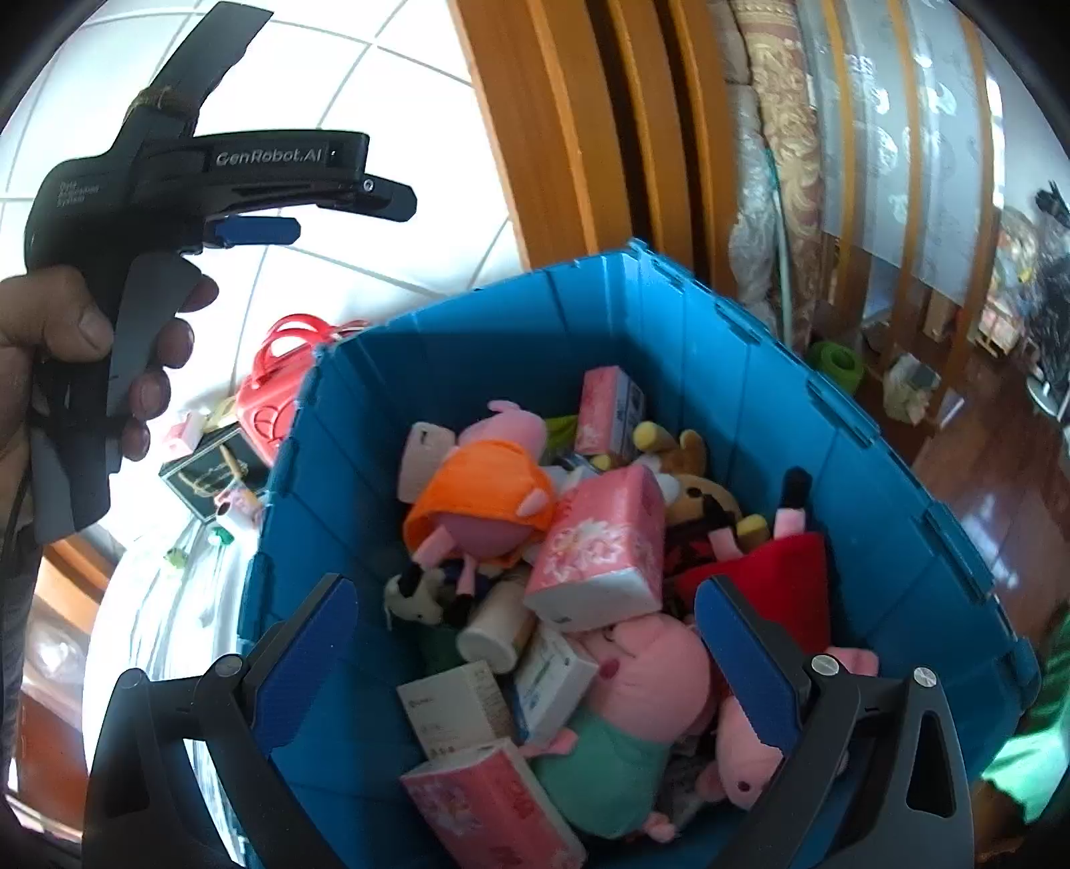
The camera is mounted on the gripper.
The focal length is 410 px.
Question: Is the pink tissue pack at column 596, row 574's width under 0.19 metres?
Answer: yes

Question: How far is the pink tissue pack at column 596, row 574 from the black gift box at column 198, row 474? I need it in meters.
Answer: Estimated: 0.845 metres.

